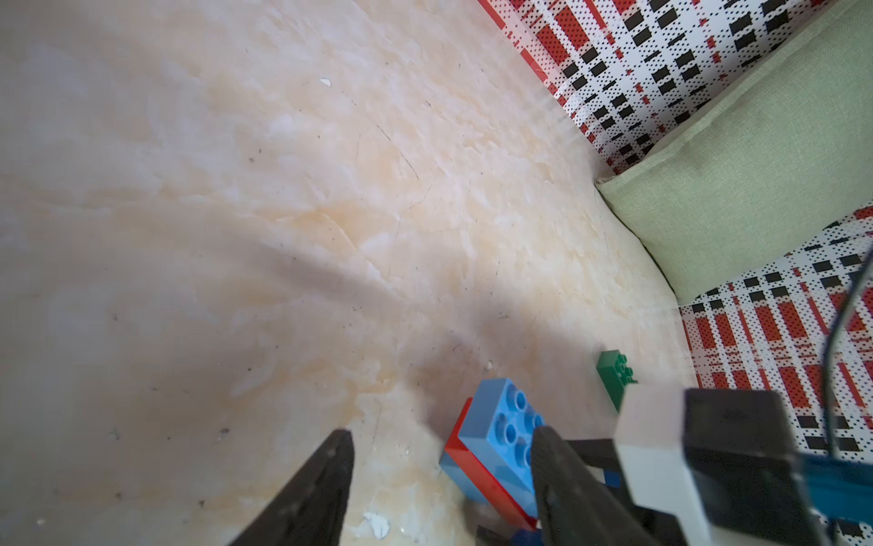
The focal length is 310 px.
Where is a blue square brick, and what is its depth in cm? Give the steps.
Position in the image: (453, 471)
Endpoints: (441, 457), (481, 503)
Apparent size = √((481 - 441)² + (503 - 457)²) = 61 px
True size ≈ 3.6 cm
Distance from the camera = focal length × true size / apparent size = 310 × 3.6 / 61 = 18.3 cm
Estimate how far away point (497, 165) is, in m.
0.331
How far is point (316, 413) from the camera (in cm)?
14.7
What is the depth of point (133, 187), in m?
0.126
